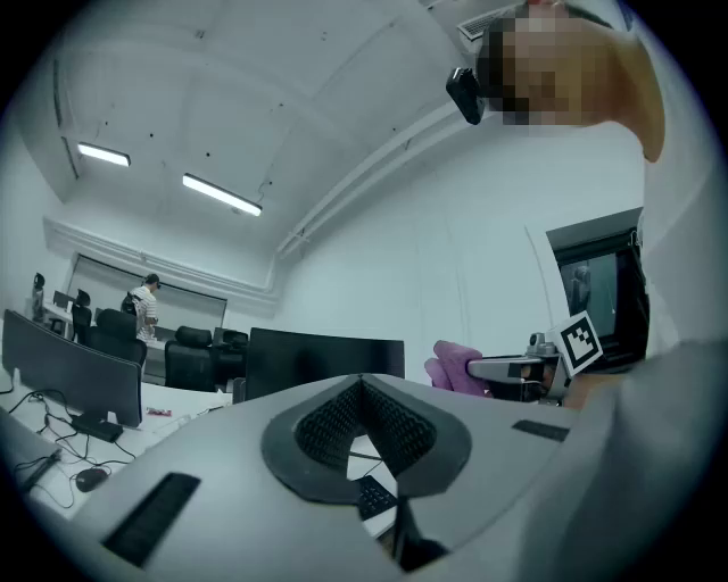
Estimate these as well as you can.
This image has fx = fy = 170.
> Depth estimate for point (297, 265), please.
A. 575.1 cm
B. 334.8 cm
B
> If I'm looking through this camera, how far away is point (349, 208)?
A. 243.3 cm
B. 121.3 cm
A
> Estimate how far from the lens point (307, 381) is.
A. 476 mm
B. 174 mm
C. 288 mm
A
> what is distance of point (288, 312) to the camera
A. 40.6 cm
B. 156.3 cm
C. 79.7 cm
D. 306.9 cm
D
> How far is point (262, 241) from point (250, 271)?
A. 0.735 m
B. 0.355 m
A
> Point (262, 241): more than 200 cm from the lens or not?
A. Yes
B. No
A
